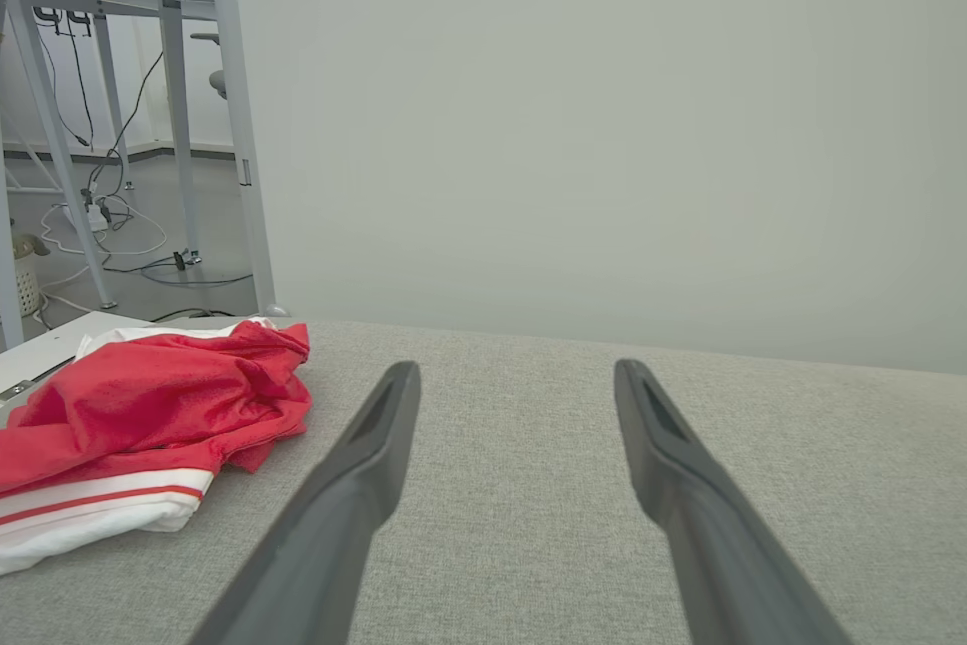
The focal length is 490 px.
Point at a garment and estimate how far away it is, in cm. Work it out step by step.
Position in the image: (175, 401)
Opposite edges: (53, 376), (108, 535)
Span in pixels = √((108 - 53)² + (535 - 376)²) = 168 px
Actual span ≈ 8.3 cm
Distance from the camera = focal length · actual span / span in pixels = 490 · 8.3 / 168 = 24.2 cm
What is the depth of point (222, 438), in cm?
25.6
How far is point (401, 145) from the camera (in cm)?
61.1
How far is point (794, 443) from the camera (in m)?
0.34
